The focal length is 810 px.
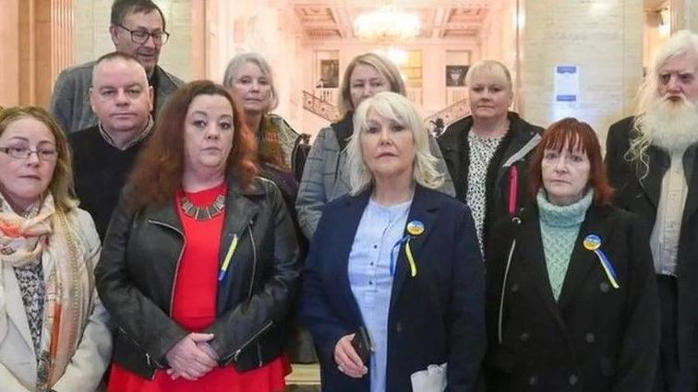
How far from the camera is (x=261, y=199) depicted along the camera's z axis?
311cm

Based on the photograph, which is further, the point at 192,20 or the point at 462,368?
the point at 192,20

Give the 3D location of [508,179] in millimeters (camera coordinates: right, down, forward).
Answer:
(775, -81, 3941)

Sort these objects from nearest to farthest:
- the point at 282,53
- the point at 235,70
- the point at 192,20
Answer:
1. the point at 235,70
2. the point at 192,20
3. the point at 282,53

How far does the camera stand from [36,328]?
2955 millimetres

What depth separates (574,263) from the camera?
3.09 meters

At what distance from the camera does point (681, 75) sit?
3.90 metres

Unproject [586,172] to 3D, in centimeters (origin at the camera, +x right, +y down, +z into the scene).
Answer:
(91, -9, 312)

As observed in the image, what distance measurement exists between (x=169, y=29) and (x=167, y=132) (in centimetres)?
632

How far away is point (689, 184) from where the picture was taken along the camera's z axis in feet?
12.2

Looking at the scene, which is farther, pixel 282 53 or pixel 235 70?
pixel 282 53

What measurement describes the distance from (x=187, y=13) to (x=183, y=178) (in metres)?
6.41

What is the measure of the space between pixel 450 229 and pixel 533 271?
1.33 feet

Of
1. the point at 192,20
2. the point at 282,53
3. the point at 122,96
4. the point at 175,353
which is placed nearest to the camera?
the point at 175,353

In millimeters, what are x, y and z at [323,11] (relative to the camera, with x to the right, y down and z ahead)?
(-673, -4891, 21469)

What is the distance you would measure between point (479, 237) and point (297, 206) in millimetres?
1046

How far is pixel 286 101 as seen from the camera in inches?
834

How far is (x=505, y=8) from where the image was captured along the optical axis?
18.1 meters

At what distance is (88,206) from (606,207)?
7.09ft

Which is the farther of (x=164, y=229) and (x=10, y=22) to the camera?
(x=10, y=22)

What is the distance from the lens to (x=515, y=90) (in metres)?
9.48

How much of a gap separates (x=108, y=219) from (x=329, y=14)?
19000mm

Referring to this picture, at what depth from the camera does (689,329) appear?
143 inches
